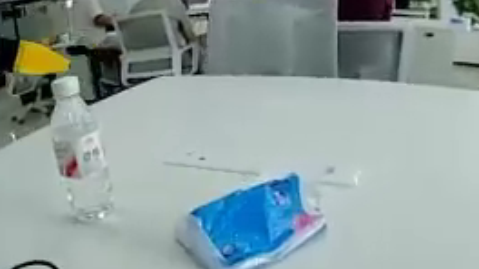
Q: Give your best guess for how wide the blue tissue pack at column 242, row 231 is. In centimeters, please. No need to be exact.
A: 8 centimeters
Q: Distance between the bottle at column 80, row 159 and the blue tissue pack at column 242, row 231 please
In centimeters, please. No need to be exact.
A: 21 centimeters
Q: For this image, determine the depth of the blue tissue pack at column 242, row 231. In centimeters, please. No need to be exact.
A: 39 centimeters
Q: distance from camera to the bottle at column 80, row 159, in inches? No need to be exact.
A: 17 inches
